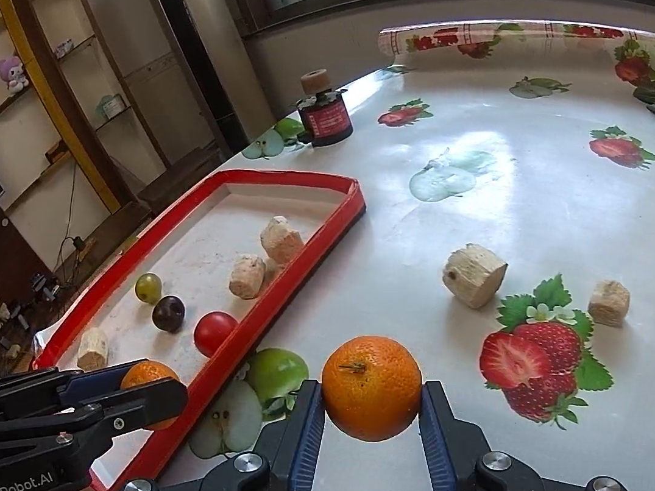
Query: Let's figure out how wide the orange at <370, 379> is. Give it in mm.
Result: 30 mm
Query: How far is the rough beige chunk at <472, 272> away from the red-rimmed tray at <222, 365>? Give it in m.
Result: 0.155 m
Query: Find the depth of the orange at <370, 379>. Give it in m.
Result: 0.107 m
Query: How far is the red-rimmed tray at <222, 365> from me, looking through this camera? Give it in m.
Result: 0.212 m
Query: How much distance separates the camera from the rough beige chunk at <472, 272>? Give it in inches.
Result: 7.8 in
